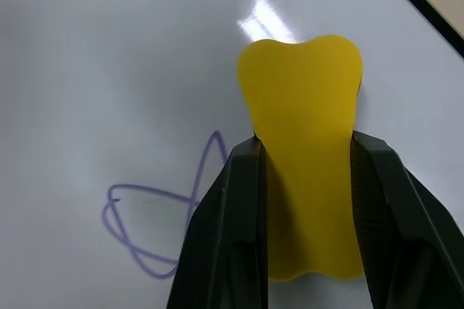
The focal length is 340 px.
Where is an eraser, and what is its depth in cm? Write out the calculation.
Pixel: (302, 160)
Endpoints: (298, 43), (304, 273)
Size in pixels = sqrt((304 - 298)**2 + (273 - 43)**2) = 230 px
True size ~ 6.3 cm
Distance from the camera = focal length * true size / size in pixels = 340 * 6.3 / 230 = 9.3 cm
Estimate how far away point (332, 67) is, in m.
0.094
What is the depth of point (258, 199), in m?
0.069
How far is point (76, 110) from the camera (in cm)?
12.6
